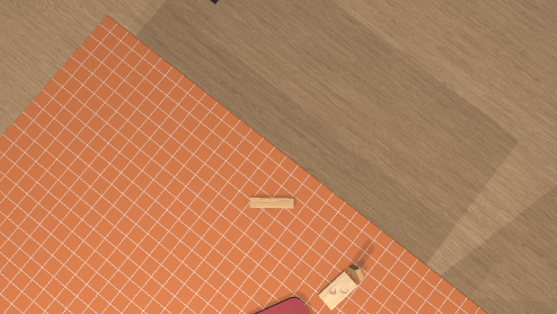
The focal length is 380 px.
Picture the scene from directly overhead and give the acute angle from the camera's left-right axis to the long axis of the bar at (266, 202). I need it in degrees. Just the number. 1
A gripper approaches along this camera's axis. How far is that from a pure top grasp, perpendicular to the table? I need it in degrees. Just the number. 10
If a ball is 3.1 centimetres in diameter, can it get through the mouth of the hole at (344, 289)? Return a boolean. False
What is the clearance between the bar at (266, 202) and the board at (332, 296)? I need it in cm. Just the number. 17.8
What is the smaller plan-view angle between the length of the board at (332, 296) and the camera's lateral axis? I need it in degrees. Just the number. 42
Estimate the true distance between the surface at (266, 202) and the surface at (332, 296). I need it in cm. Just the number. 25.2
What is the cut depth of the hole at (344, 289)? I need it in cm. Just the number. 0.5
